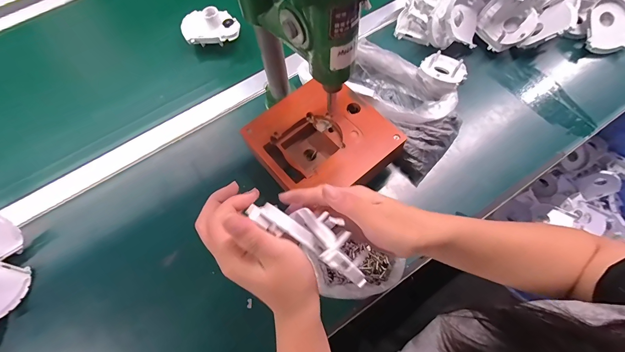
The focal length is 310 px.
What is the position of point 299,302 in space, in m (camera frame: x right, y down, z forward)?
(-0.010, 0.104, 0.253)

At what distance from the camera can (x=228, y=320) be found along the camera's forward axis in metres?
0.377

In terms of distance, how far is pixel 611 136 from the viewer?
655 millimetres

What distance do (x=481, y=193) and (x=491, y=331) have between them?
0.195 metres

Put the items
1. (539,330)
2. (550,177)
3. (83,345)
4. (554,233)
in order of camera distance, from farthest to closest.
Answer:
(550,177) > (83,345) > (554,233) > (539,330)

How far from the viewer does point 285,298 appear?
0.247m

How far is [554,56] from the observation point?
0.507 m

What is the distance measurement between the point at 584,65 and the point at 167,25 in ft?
2.724

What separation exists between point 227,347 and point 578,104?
0.592 metres

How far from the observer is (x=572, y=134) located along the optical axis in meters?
0.436

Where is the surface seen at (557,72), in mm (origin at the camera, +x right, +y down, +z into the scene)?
(389, -165, 488)

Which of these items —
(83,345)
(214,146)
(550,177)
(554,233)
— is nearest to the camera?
(554,233)

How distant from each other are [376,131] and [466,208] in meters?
0.160

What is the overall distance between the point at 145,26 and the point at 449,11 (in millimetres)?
661

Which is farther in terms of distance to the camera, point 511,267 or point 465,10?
point 465,10

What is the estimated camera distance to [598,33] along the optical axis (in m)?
0.486

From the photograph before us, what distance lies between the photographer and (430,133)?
0.421 metres

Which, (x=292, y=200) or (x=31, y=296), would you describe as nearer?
(x=292, y=200)

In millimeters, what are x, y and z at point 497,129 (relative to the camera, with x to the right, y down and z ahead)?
(272, -69, 451)

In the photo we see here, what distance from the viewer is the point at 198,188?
1.452 feet

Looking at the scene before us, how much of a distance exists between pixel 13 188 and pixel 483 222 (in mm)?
845

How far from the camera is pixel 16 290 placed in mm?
377

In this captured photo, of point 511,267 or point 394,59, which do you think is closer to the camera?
point 511,267
